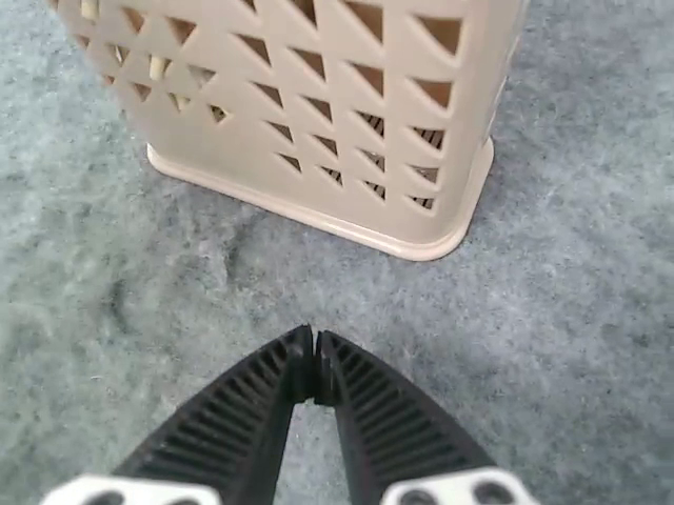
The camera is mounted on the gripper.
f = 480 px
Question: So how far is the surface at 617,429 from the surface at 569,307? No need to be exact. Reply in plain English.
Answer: Around 41 mm.

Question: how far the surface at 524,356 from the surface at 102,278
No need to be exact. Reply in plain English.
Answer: 162 mm or so.

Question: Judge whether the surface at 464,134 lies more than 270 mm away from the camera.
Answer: no

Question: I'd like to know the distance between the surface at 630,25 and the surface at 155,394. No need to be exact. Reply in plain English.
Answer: Approximately 263 mm.

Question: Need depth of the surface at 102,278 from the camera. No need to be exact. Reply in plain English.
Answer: Roughly 192 mm.

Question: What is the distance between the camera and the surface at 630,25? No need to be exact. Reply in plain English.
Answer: It's about 226 mm away.

